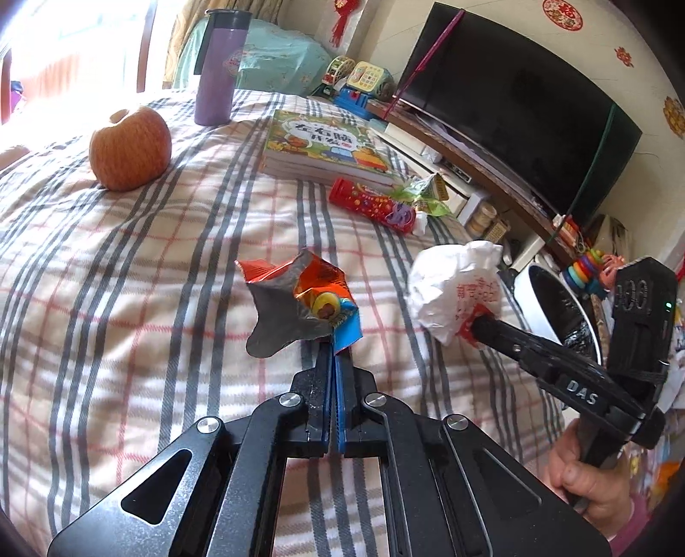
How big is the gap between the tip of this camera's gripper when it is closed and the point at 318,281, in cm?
3.6

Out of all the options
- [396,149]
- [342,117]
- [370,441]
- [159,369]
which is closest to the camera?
[370,441]

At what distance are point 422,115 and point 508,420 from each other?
1.55 m

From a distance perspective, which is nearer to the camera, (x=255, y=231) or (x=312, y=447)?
(x=312, y=447)

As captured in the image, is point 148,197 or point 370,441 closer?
point 370,441

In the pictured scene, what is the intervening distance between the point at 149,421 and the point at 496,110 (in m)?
1.51

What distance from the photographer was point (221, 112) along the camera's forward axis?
0.33m

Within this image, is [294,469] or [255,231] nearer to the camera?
[294,469]

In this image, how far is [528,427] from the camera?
0.525ft

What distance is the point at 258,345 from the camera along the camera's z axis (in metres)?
0.12

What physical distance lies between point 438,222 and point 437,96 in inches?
50.51

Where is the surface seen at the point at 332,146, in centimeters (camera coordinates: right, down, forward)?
(0.3, -17.5, 31.1)

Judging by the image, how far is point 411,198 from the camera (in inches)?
11.99

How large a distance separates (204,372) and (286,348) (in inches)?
2.01

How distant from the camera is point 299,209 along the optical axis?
0.25 m

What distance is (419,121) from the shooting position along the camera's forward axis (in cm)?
119.5

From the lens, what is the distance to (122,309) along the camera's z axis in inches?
5.03

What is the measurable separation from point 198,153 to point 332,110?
0.37 meters

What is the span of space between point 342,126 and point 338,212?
0.22 meters

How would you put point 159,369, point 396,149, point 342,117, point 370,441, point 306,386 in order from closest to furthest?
point 370,441 → point 306,386 → point 159,369 → point 342,117 → point 396,149

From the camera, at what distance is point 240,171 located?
0.849ft

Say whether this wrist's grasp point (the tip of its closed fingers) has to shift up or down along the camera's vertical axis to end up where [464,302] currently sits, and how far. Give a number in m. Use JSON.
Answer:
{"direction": "up", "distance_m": 0.022}

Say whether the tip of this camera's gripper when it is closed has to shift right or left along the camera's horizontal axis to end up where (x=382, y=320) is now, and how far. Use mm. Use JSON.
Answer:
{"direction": "right", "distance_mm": 38}

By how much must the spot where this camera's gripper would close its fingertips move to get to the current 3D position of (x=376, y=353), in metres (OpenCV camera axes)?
(0.030, 0.011, 0.034)

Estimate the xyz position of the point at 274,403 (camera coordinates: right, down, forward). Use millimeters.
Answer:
(-17, 38, 75)

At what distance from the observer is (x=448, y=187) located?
1066 millimetres

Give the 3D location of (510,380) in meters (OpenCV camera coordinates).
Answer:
(0.164, 0.090, 0.187)
